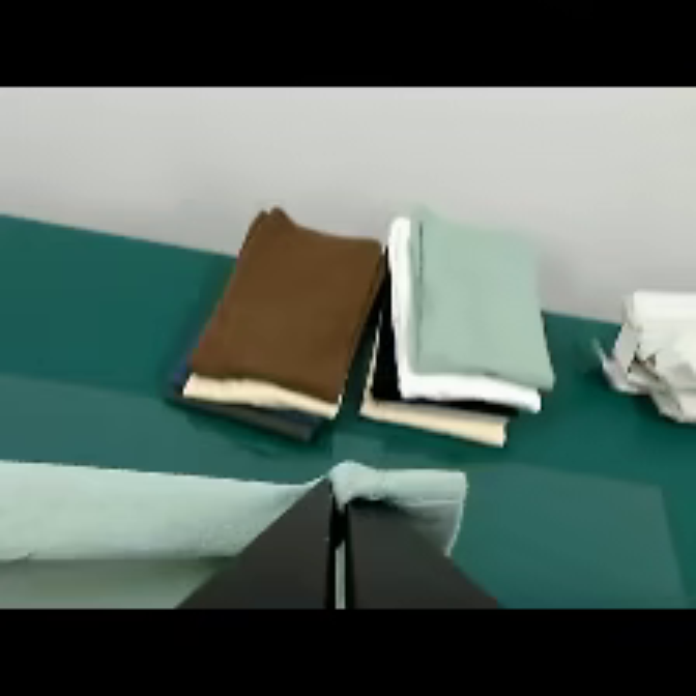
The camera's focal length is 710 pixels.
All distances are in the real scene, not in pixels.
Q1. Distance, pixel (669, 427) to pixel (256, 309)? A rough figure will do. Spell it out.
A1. four hundred fifty-six millimetres

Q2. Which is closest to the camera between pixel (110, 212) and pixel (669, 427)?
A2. pixel (669, 427)

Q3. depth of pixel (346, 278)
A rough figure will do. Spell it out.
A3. seven hundred seventy-five millimetres

